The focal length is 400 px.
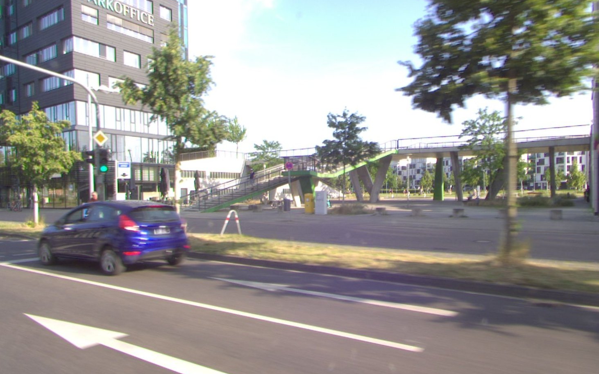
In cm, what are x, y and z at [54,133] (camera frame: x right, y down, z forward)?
(-1104, -233, 1935)

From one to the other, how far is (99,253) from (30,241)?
7.97 m

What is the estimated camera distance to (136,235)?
7899 millimetres

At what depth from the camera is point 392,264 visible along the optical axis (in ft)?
26.8

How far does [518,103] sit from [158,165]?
157 feet

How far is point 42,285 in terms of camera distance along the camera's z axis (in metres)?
7.38

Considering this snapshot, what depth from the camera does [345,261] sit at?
8.37 metres

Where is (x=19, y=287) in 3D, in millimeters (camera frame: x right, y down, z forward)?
(-4708, 1642, 7205)

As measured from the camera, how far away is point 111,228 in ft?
27.3

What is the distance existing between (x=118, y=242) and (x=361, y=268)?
474 cm

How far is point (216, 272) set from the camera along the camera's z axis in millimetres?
8512

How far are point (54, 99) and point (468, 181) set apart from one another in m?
44.2

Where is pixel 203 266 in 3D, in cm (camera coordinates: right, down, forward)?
(-214, 172, 927)

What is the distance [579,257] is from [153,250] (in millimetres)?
10345

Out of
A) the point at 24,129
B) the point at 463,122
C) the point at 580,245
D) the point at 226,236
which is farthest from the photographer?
the point at 463,122

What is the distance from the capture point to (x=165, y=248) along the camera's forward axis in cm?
806

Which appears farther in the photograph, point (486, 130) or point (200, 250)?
point (486, 130)

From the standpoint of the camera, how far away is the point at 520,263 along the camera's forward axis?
7.19 metres

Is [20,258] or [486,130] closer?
[20,258]

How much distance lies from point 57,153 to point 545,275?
1924 centimetres

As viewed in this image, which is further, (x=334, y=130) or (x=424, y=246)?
(x=334, y=130)

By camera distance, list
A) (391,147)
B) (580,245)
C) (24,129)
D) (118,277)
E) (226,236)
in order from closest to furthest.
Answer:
(118,277) → (580,245) → (226,236) → (24,129) → (391,147)

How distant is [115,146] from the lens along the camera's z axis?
1932 inches
